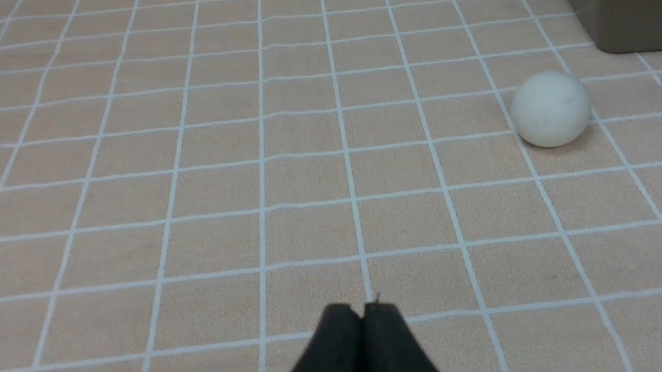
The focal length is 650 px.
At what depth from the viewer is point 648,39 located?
0.40 metres

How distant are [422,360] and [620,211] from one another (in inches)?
10.27

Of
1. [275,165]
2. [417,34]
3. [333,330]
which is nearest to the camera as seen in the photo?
[333,330]

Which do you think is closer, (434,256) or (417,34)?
(434,256)

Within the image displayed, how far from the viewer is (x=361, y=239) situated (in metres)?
0.31

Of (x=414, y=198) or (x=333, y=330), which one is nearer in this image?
(x=333, y=330)

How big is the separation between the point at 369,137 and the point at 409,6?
0.520ft

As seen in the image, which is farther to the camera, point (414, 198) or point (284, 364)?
point (414, 198)

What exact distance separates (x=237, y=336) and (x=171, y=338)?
2.8 centimetres

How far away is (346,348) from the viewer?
9.6 centimetres

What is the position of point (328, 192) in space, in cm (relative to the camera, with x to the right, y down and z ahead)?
(-0.1, 0.3, 34.0)

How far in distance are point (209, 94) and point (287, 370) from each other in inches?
8.19

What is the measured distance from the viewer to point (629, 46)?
1.339 feet

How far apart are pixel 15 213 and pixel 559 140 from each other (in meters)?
0.29

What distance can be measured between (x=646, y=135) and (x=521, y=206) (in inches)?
3.75

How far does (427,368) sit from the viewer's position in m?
0.09

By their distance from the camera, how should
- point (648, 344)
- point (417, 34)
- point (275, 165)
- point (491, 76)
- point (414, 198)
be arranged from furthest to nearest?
point (417, 34)
point (491, 76)
point (275, 165)
point (414, 198)
point (648, 344)

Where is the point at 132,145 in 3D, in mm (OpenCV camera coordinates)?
(-115, -24, 378)

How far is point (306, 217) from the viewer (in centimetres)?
32.6

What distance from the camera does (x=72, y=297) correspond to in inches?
11.72

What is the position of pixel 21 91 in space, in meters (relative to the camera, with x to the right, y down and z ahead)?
(-0.198, -0.061, 0.424)

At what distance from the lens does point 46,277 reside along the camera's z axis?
0.31m

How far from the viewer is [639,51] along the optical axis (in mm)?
415
